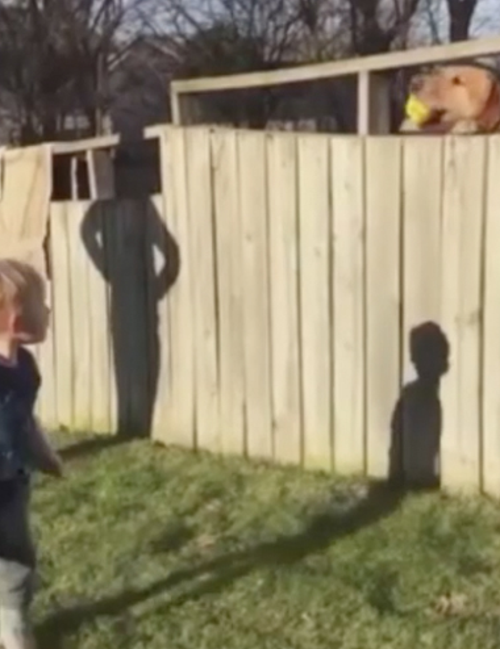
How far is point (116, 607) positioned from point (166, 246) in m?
2.35

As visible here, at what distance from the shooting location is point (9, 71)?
14.1 m

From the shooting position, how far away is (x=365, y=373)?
6.11 metres

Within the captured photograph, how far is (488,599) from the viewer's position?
473 cm

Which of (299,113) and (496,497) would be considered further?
(299,113)

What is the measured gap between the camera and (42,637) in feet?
15.3

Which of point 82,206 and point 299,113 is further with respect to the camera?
point 299,113

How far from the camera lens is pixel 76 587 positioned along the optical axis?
5064 mm

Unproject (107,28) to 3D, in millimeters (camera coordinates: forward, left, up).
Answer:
(14664, 1410, 2931)

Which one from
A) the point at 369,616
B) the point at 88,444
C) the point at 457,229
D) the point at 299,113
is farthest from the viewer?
the point at 299,113

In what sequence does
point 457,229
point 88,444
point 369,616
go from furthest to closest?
point 88,444, point 457,229, point 369,616

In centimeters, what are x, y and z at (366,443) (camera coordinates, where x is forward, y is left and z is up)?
(616, -48, -50)

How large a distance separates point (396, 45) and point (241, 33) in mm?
1695

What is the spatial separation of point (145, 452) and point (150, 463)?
0.64 ft

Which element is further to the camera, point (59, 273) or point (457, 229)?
point (59, 273)

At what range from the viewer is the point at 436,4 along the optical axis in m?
15.8

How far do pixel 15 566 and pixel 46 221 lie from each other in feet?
10.2

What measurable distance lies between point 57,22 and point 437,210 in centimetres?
928

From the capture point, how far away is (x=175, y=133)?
671cm

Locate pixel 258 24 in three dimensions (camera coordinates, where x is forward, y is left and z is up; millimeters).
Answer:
(15121, -87, 3068)

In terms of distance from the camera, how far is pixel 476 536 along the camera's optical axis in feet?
17.5

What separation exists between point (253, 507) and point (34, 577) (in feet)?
4.74

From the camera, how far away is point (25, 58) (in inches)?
559
